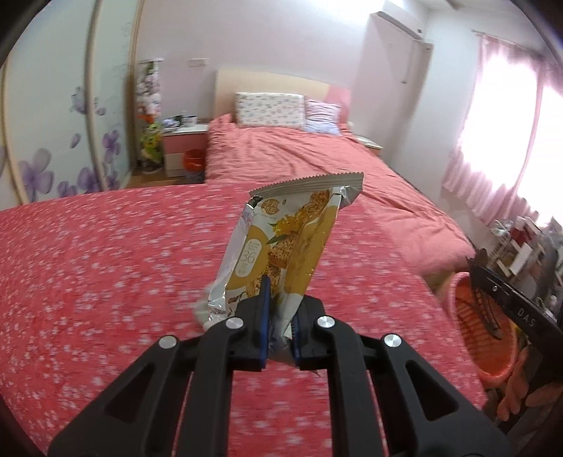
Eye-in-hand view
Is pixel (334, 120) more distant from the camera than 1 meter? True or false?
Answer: true
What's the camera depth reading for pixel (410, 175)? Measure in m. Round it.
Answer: 2.45 meters
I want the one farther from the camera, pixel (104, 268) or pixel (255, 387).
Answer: pixel (104, 268)
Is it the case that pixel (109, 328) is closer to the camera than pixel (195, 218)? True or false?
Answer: true
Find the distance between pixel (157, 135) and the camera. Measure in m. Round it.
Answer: 1.55 meters
